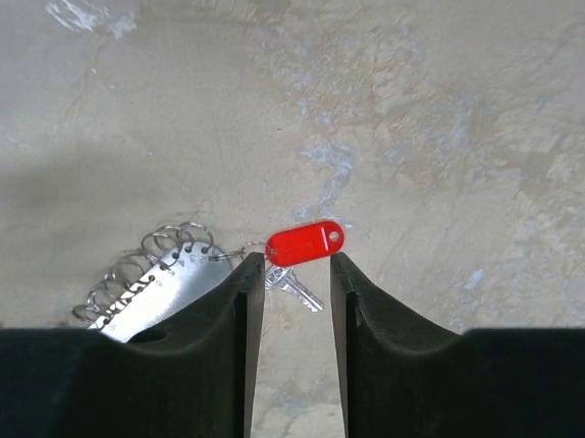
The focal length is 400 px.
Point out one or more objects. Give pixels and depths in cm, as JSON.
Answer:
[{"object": "key", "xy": [294, 285], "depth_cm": 25.4}]

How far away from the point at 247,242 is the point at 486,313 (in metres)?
0.169

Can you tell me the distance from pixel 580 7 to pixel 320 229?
0.203 m

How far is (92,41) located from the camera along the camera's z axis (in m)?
0.216

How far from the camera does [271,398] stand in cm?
26.9

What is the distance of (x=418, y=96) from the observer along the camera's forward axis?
235mm

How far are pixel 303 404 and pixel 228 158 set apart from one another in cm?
17.3

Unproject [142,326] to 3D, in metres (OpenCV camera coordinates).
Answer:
(-0.094, 0.067, 0.251)

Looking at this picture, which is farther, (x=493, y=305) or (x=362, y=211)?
(x=493, y=305)

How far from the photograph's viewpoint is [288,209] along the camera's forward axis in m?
0.243

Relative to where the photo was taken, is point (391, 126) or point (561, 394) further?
point (391, 126)

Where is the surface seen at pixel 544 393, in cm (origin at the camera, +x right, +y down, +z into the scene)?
(2.0, 1.4, 3.1)

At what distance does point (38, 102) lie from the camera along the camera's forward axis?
22.0 centimetres

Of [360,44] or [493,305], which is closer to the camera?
[360,44]

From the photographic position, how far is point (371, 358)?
0.065 metres

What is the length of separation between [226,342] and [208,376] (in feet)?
0.047

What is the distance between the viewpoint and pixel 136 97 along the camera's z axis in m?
0.224

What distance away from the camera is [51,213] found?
23.3cm
